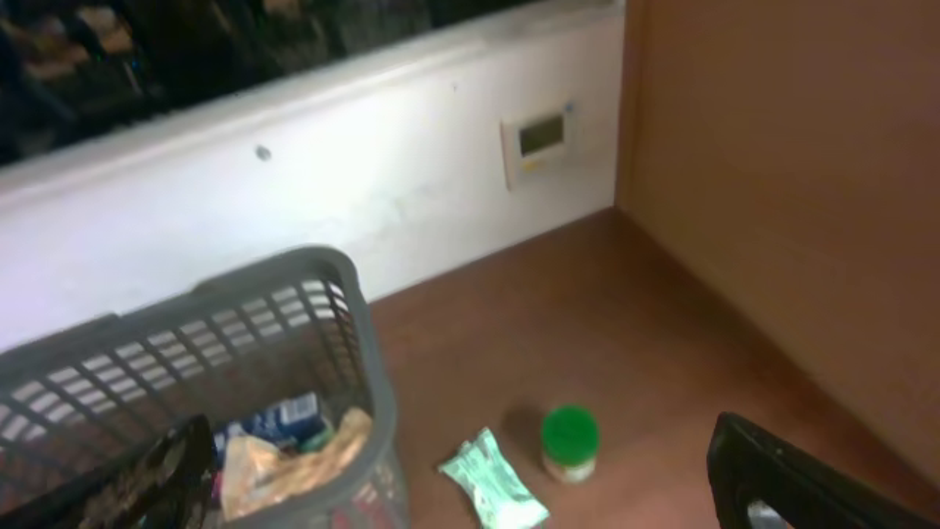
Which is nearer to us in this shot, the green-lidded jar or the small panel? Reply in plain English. The green-lidded jar, it seems.
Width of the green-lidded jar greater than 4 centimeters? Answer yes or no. Yes.
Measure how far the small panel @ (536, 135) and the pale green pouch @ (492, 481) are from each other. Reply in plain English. My estimate is 51.4 centimeters.
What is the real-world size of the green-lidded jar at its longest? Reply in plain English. About 9.5 centimeters, I think.
